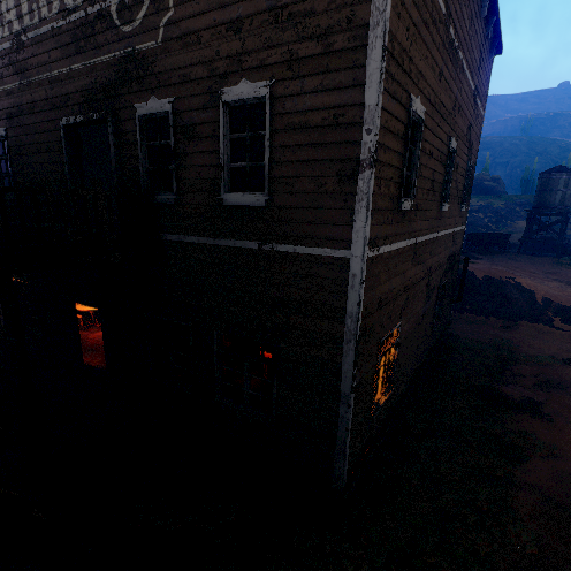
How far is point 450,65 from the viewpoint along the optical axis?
823cm

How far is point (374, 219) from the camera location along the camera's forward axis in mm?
5450

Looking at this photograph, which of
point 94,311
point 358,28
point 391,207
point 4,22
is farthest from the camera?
point 94,311

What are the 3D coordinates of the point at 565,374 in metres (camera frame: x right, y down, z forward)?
(10.21, 3.30, 13.47)

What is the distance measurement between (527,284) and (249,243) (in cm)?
2030

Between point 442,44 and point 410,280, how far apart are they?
14.7 feet

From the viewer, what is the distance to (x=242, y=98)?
576 cm

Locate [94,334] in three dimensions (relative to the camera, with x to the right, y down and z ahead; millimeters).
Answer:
(-6973, 1812, 13160)

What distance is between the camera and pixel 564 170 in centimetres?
2898

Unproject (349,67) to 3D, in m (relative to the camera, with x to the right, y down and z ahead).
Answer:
(0.79, -2.73, 4.92)

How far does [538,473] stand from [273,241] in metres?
8.01

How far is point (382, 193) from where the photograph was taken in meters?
5.57

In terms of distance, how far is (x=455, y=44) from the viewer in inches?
325

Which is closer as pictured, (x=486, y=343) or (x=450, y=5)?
(x=450, y=5)

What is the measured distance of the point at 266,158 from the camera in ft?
18.7

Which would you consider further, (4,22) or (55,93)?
(4,22)

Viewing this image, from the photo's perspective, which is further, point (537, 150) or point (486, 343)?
point (537, 150)

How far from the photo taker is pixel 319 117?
5.23 metres

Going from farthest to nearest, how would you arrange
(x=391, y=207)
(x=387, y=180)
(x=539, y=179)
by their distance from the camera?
(x=539, y=179)
(x=391, y=207)
(x=387, y=180)

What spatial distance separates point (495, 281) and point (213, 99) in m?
20.0

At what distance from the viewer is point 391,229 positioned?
20.7ft

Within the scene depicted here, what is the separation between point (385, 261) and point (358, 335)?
4.83 feet

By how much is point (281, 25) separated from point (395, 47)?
1.56 meters
